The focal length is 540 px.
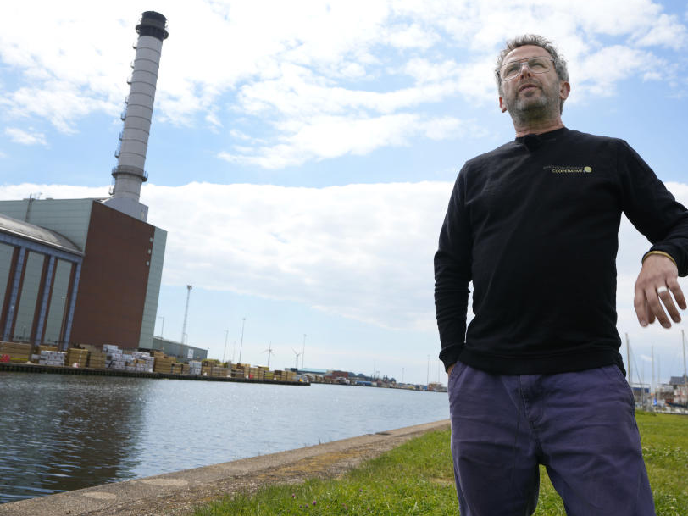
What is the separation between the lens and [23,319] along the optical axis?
61.6 meters

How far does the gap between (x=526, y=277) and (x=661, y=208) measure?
54 centimetres

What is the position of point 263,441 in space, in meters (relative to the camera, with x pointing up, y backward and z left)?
(-6.10, -17.80, 2.67)

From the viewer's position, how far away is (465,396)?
6.10ft

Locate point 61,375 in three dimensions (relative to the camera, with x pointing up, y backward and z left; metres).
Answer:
(-10.75, -49.25, 25.76)

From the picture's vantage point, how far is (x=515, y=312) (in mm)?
1818

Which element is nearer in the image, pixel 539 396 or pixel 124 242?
pixel 539 396

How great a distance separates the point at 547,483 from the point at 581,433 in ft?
18.6

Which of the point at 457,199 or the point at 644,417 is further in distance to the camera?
the point at 644,417

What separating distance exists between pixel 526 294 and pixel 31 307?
70736mm

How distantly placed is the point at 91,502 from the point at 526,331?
5.22m

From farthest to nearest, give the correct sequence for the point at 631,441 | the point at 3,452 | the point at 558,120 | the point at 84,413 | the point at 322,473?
the point at 84,413 → the point at 3,452 → the point at 322,473 → the point at 558,120 → the point at 631,441

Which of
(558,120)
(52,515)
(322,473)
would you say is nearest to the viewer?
(558,120)

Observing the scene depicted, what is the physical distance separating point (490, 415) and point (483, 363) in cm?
17

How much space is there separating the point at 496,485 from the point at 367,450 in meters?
8.99

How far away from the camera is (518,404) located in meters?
1.75

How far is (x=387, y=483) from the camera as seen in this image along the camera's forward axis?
598 cm

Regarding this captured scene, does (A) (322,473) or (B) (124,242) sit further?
(B) (124,242)

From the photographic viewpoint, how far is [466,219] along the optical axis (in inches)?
87.2

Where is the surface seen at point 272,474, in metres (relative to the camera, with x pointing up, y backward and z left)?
(-2.91, -7.18, 0.95)

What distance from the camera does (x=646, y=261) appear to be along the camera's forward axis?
1.69m

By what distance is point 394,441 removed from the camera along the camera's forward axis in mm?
12410

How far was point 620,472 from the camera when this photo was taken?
5.05 feet
